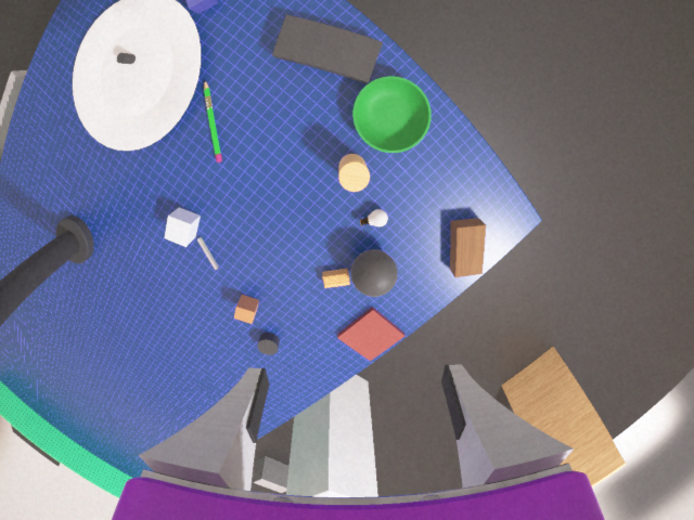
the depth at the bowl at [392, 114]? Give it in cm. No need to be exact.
39cm
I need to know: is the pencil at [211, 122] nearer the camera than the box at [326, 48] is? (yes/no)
No
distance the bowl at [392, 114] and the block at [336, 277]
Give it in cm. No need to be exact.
24cm
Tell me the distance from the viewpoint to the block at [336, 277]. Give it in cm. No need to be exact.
48cm
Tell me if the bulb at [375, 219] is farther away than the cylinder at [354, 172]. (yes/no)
Yes
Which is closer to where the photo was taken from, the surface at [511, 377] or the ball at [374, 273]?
The ball at [374, 273]
